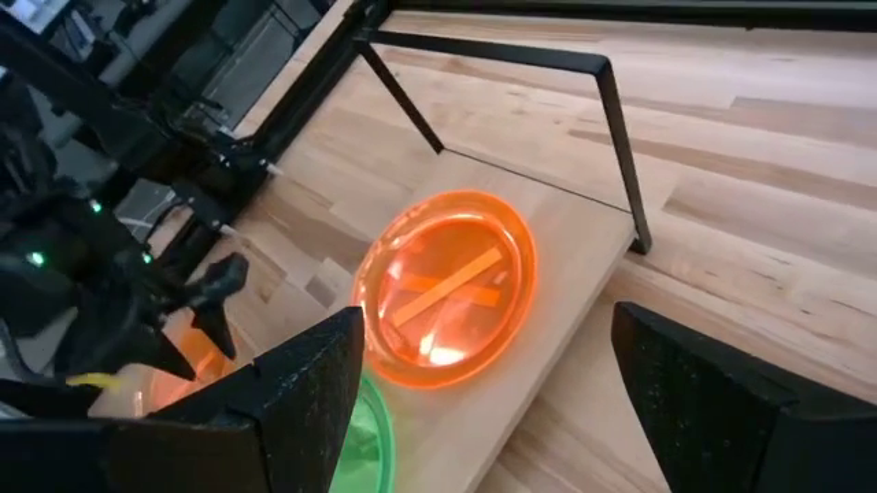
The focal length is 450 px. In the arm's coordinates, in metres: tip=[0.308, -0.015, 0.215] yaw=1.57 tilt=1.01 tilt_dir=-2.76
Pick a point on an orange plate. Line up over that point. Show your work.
Orange plate: at (446, 275)
Going straight down, the gripper lands at: (654, 442)
Gap right in the image ≈ -0.118 m
Gap up in the image ≈ 0.125 m
Image right, in the arm's axes = (cos(yaw), sin(yaw)) = (cos(1.57), sin(1.57)) = (0.001, 1.000)
Image up, in the arm's axes = (-sin(yaw), cos(yaw)) = (-1.000, 0.001)
Move = gap right × image right + gap up × image up = -0.118 × (0.001, 1.000) + 0.125 × (-1.000, 0.001) = (-0.125, -0.118) m
Target = tip + move = (0.308, -0.015) + (-0.125, -0.118) = (0.183, -0.133) m
Distance to move = √((-0.125)² + (-0.118)²) = 0.172 m
Lined up before the move (within 0.02 m)? 0.172 ≥ 0.02, so no
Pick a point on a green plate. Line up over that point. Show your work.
Green plate: at (366, 463)
Going straight down, the gripper lands at: (654, 442)
Gap right in the image ≈ -0.183 m
Gap up in the image ≈ -0.007 m
Image right, in the arm's axes = (cos(yaw), sin(yaw)) = (cos(1.57), sin(1.57)) = (0.001, 1.000)
Image up, in the arm's axes = (-sin(yaw), cos(yaw)) = (-1.000, 0.001)
Move = gap right × image right + gap up × image up = -0.183 × (0.001, 1.000) + (-0.007) × (-1.000, 0.001) = (0.007, -0.183) m
Target = tip + move = (0.308, -0.015) + (0.007, -0.183) = (0.315, -0.198) m
Distance to move = √(0.007² + (-0.183)²) = 0.183 m
Lined up before the move (within 0.02 m)? 0.183 ≥ 0.02, so no
